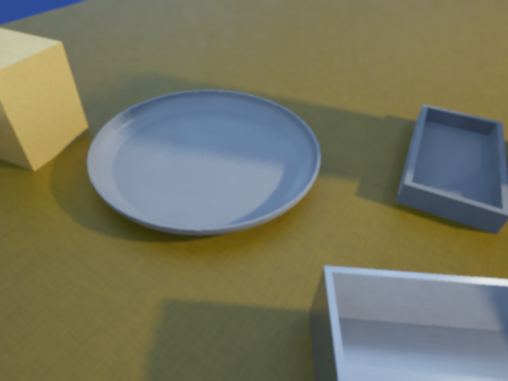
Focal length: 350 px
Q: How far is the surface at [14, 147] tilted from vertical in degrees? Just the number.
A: 0
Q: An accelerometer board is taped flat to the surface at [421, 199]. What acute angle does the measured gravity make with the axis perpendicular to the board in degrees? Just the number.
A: 90
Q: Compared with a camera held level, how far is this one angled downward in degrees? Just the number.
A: 43
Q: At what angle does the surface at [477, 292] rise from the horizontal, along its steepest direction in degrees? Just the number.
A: 90
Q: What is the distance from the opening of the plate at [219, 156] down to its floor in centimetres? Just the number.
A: 1.3
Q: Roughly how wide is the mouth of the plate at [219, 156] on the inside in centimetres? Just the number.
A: 16.3
